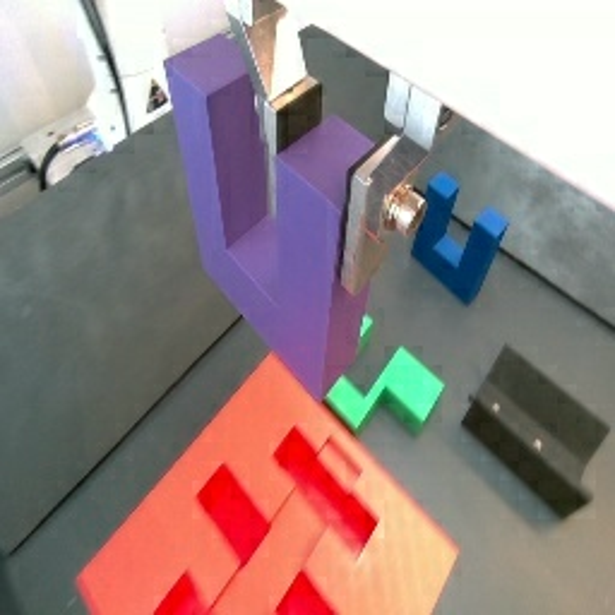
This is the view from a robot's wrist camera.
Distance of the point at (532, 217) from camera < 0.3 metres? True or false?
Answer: False
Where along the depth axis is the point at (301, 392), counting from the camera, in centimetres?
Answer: 39.4 centimetres
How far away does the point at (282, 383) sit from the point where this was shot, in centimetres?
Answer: 39.9 centimetres
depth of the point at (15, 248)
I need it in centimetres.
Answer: 36.2 centimetres
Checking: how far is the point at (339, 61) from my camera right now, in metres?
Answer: 0.611 metres
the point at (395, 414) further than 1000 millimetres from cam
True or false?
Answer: False
